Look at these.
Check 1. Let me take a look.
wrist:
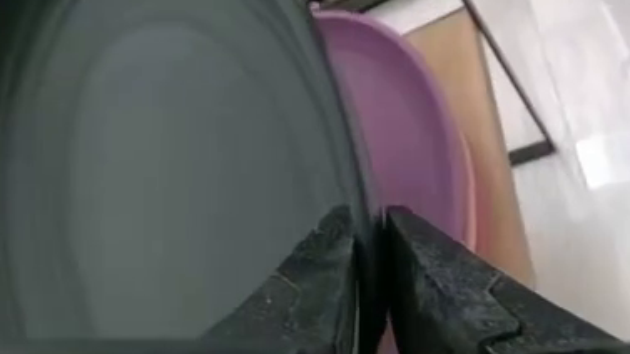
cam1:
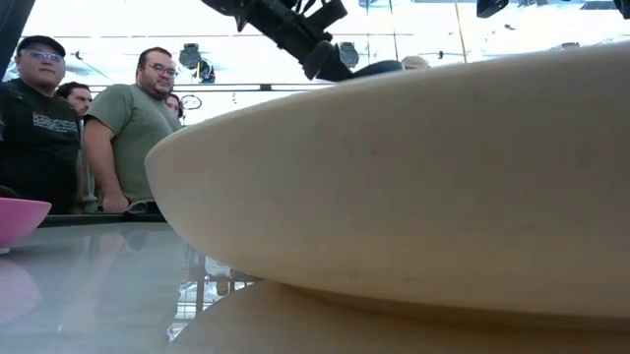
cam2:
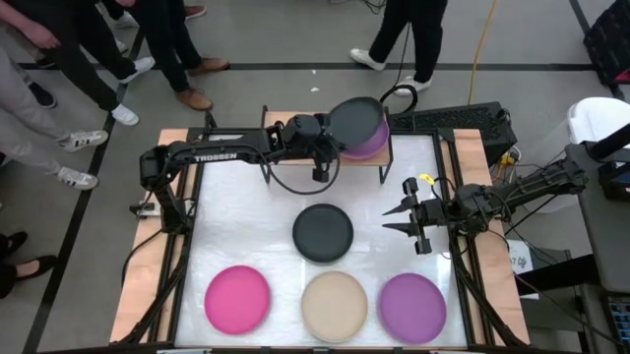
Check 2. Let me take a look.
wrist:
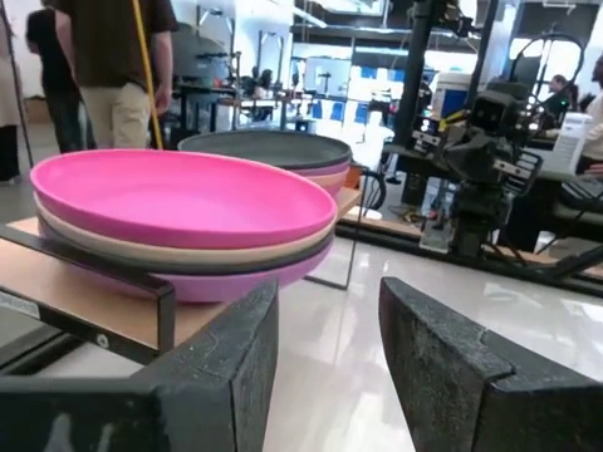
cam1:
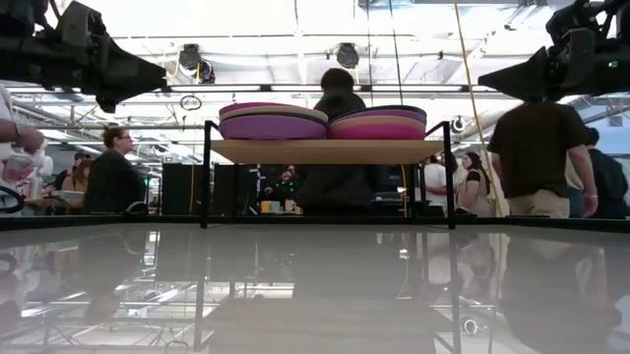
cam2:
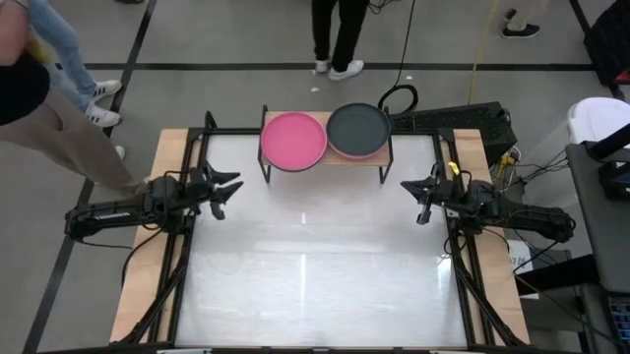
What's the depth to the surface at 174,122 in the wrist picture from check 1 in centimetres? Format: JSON {"estimate_cm": 17.1}
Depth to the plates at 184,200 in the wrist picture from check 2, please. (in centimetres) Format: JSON {"estimate_cm": 34.7}
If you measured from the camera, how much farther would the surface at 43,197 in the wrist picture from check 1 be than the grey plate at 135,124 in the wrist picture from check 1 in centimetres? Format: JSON {"estimate_cm": 3.5}
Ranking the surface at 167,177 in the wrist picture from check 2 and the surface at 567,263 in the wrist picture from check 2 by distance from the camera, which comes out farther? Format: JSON {"estimate": "surface at 567,263 in the wrist picture from check 2"}
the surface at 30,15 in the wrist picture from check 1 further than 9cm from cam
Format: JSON {"estimate": true}
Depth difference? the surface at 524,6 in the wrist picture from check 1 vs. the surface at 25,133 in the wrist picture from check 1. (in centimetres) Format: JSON {"estimate_cm": 17.8}
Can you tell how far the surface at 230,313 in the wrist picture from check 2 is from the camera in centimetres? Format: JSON {"estimate_cm": 8.2}
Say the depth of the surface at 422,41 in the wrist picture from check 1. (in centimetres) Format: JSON {"estimate_cm": 23.3}
